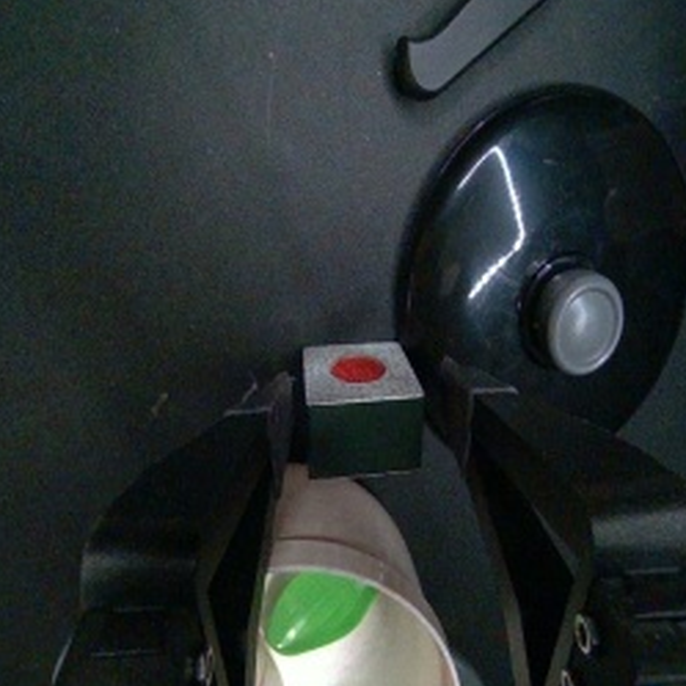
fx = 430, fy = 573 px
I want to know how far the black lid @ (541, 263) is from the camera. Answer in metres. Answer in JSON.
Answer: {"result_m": 0.15}
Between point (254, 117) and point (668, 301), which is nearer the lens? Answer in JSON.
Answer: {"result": "point (254, 117)"}
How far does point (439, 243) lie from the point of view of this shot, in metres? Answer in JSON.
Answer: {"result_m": 0.15}
